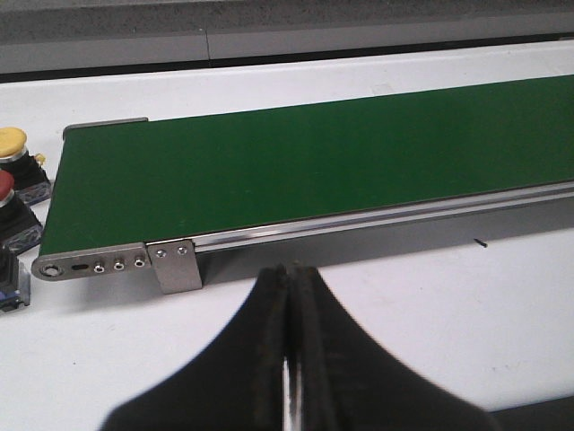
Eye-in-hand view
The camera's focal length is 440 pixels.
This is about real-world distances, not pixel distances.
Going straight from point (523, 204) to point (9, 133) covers 18.3 in.
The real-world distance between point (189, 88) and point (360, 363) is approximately 22.0 in.
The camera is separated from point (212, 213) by 13.8 in.
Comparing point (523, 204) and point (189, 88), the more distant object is point (189, 88).
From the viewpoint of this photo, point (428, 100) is 18.1 in away.
